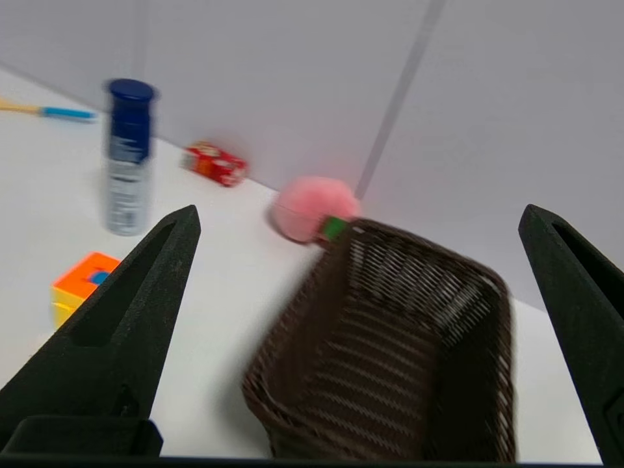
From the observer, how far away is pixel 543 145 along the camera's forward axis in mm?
527

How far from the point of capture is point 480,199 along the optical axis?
0.592 m

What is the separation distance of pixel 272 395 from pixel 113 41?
624 mm

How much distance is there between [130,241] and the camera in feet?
1.683

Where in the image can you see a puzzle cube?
(81,286)

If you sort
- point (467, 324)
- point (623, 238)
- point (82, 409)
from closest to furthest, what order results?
point (82, 409) < point (467, 324) < point (623, 238)

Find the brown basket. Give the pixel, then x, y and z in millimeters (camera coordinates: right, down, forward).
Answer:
[397,338], at (101, 123, 495)

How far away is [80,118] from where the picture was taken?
2.331 ft

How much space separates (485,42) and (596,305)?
1.623 ft

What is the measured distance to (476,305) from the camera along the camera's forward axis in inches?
18.51

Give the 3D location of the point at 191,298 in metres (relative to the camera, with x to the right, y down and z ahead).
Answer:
(-0.133, 0.071, 0.468)

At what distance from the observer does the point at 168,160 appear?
2.268 ft

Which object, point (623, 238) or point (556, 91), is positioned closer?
point (556, 91)

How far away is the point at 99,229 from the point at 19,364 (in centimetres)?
19.5

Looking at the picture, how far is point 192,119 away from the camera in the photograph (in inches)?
27.32

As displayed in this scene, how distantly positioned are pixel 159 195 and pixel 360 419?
40.6 cm

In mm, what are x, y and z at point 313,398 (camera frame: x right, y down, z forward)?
(2, 156, 401)

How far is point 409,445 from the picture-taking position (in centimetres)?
38.9

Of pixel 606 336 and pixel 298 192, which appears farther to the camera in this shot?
pixel 298 192
